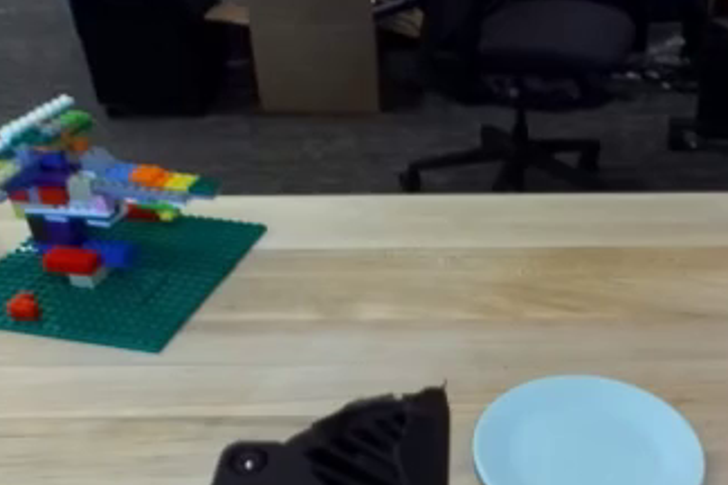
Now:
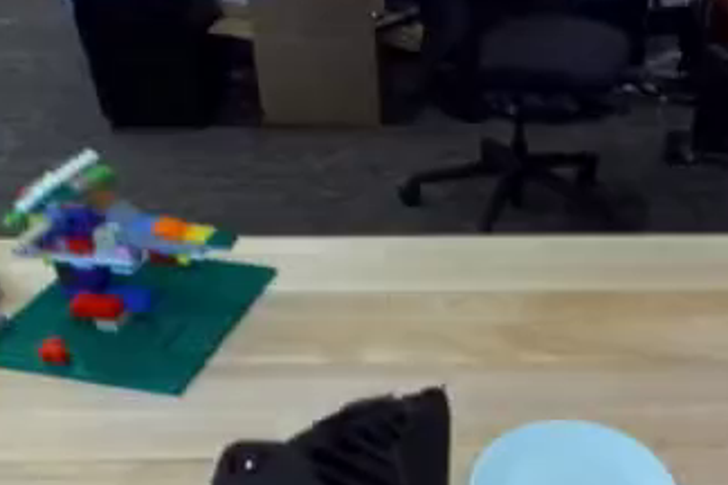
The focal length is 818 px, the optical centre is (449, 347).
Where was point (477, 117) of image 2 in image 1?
[477, 101]
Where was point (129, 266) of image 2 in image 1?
[105, 217]
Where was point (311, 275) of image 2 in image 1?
[302, 232]
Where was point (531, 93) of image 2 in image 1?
[532, 76]
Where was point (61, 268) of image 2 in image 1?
[34, 220]
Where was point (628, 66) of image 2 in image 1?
[630, 52]
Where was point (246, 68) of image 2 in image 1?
[244, 55]
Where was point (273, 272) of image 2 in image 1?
[262, 230]
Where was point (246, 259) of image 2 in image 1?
[234, 216]
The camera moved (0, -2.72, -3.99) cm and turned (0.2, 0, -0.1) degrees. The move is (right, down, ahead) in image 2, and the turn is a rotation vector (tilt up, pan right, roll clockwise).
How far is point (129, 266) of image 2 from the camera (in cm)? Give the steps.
Match in image 1: (105, 217)
Lens distortion: small
Corrected for the turn = (105, 217) rotated by (-0.2, 0, 0.1) degrees = (105, 219)
Disparity in y = 219 − 266 = -47 px
Pixels from centre = 219 − 347 = -128 px
Depth = (focal length × move down − pixels from centre × move ahead) / disparity = (818 × (-2.72) − (-128) × (-3.99)) / (-47) = (-2224.96 − 510.72) / (-47) = -2735.68 / (-47) = 58.2 cm
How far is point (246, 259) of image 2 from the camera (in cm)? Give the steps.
Match in image 1: (234, 216)
Lens distortion: small
Corrected for the turn = (234, 216) rotated by (-0.2, 0, 0.1) degrees = (234, 219)
Disparity in y = 219 − 259 = -40 px
Pixels from centre = 219 − 347 = -128 px
Depth = (focal length × move down − pixels from centre × move ahead) / disparity = (818 × (-2.72) − (-128) × (-3.99)) / (-40) = (-2224.96 − 510.72) / (-40) = -2735.68 / (-40) = 68.4 cm
